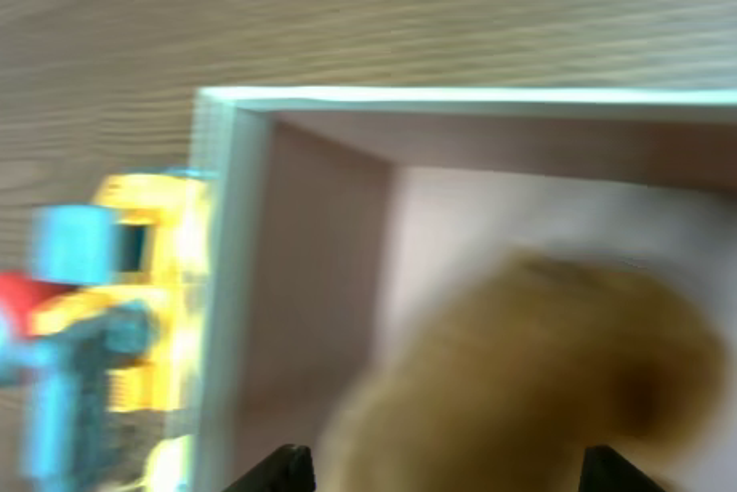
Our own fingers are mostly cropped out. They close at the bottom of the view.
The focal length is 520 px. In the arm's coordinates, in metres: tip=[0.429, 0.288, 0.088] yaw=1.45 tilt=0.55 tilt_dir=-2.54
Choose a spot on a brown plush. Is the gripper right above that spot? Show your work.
Brown plush: at (567, 359)
Where the gripper would land: (539, 382)
Offset right in the picture ≈ 0.009 m
Offset up in the picture ≈ 0.008 m
Picture right, in the arm's axes = (cos(yaw), sin(yaw)) = (cos(1.45), sin(1.45)) = (0.121, 0.993)
Picture up, in the arm's axes = (-sin(yaw), cos(yaw)) = (-0.993, 0.121)
Move = offset right × picture right + offset up × picture up = 0.009 × (0.121, 0.993) + 0.008 × (-0.993, 0.121) = (-0.007, 0.010) m
New position = tip + move = (0.429, 0.288) + (-0.007, 0.010) = (0.422, 0.298) m
Distance to move = √((-0.007)² + 0.010²) = 0.012 m
Lined up (within 0.02 m)? 0.012 < 0.02, so yes
